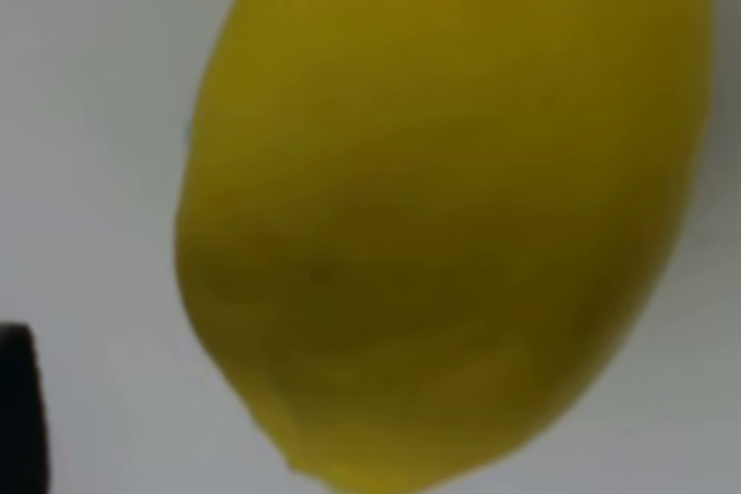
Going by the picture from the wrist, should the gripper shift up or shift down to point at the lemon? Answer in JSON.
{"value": "up"}
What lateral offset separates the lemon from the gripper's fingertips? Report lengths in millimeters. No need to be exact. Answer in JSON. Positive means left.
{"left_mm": 3}
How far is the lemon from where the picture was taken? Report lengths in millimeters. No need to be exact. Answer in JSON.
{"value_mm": 115}
